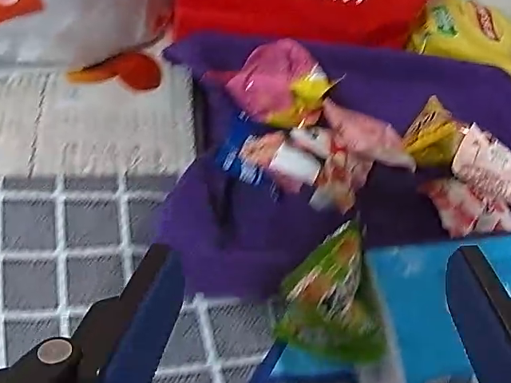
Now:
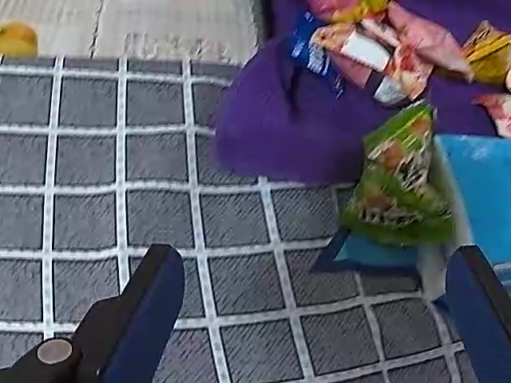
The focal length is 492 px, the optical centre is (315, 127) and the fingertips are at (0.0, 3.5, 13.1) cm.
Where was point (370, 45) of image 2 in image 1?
[300, 158]
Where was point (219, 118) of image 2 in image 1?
[153, 238]
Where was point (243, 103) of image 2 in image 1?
[176, 225]
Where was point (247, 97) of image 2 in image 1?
[179, 220]
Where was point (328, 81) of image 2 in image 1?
[263, 189]
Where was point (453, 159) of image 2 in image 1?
[383, 278]
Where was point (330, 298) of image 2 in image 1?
out of view
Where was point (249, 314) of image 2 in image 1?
out of view
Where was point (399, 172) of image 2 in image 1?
[322, 305]
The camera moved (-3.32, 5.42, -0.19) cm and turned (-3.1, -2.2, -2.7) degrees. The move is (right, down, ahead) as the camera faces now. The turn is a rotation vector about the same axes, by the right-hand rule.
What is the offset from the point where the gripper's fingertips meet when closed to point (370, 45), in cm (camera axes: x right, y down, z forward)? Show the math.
Match in image 1: (300, 158)
Lens distortion: small
Without the rotation = (300, 158) rotated by (3.1, 2.2, 2.7) degrees = (318, 131)
Disparity in y = 131 - 45 = 86 px
Pixels from centre = 131 - 127 = 4 px
Depth = (focal length × move down - pixels from centre × move ahead) / disparity = (492 × 5.42 - 4 × (-0.19)) / 86 = (2666.64 - (-0.76)) / 86 = 2667.4 / 86 = 31.0 cm
Right of the camera = (x - centre x) × depth / focal length = (370 - 315) × 31.0 / 492 = 3.5 cm
Down from the camera = (y - centre y) × depth / focal length = (45 - 127) × 31.0 / 492 = -5.2 cm
From the fingertips = (right, down, depth) - fingertips = (3.5, -5.2, 31.0) - (0.0, 3.5, 13.1) = (3.5, -8.7, 17.9) cm
Between the fingers? no
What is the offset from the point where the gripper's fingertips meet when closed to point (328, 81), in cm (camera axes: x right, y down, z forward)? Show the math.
Match in image 1: (263, 189)
Lens distortion: small
Without the rotation = (263, 189) rotated by (3.1, 2.2, 2.7) degrees = (280, 160)
Disparity in y = 160 - 81 = 79 px
Pixels from centre = 160 - 127 = 33 px
Depth = (focal length × move down - pixels from centre × move ahead) / disparity = (492 × 5.42 - 33 × (-0.19)) / 79 = (2666.64 - (-6.27)) / 79 = 2672.91 / 79 = 33.8 cm
Right of the camera = (x - centre x) × depth / focal length = (328 - 315) × 33.8 / 492 = 0.9 cm
Down from the camera = (y - centre y) × depth / focal length = (81 - 127) × 33.8 / 492 = -3.2 cm
From the fingertips = (right, down, depth) - fingertips = (0.9, -3.2, 33.8) - (0.0, 3.5, 13.1) = (0.9, -6.7, 20.7) cm
Between the fingers? no
